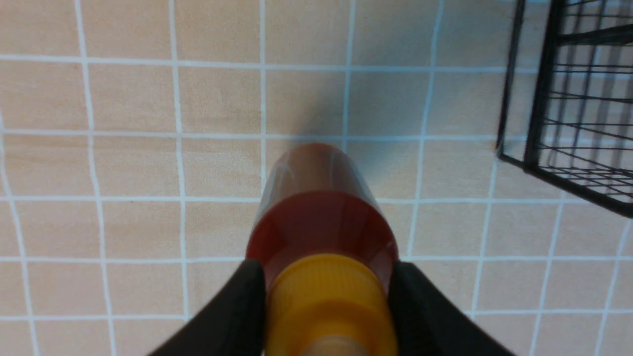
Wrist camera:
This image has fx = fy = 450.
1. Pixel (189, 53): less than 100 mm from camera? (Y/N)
N
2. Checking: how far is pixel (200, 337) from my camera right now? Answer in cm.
7.9 cm
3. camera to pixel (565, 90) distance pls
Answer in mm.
269 mm
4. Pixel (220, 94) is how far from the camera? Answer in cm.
25.5 cm
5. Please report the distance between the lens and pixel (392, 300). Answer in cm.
10.7 cm
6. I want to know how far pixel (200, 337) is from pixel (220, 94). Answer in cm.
19.5 cm
